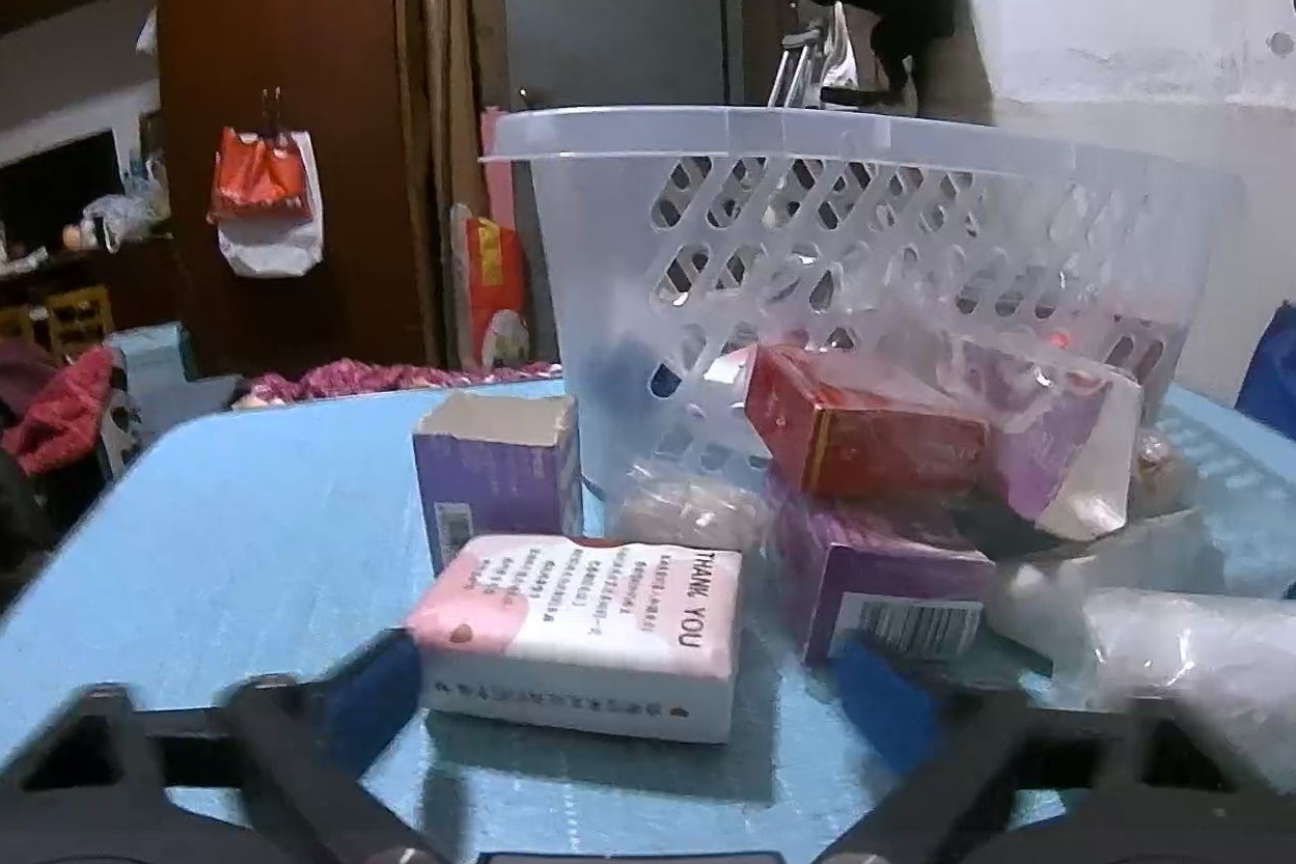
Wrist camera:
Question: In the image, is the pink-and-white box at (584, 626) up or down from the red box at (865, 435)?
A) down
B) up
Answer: A

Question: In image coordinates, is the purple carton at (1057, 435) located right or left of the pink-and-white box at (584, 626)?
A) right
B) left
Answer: A

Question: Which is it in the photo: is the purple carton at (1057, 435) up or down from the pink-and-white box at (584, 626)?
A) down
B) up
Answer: B

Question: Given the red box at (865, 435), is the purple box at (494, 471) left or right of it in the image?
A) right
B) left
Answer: B

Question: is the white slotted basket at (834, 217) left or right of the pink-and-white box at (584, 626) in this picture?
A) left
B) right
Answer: B

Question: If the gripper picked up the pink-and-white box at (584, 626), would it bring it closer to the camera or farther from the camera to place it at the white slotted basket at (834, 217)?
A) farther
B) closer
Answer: A

